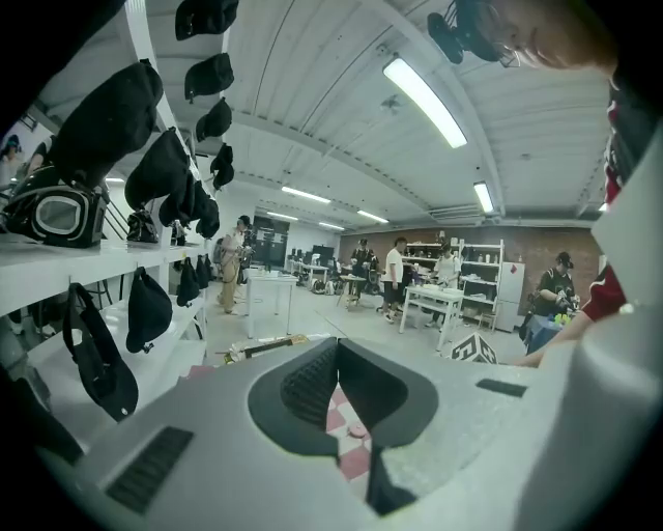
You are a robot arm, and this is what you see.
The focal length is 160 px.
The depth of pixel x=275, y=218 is 460.4 cm.
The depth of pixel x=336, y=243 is 510.0 cm.
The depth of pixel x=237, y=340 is 152.5 cm.
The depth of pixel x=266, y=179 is 349.1 cm.
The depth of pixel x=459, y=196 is 283.0 cm.
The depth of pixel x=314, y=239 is 496.3 cm.
